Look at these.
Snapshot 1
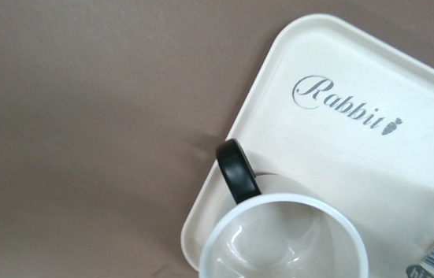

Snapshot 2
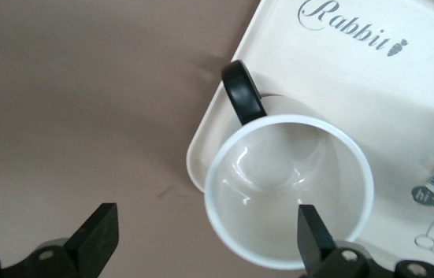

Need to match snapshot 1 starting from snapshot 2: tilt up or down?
up

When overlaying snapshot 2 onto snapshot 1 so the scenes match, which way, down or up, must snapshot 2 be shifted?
down

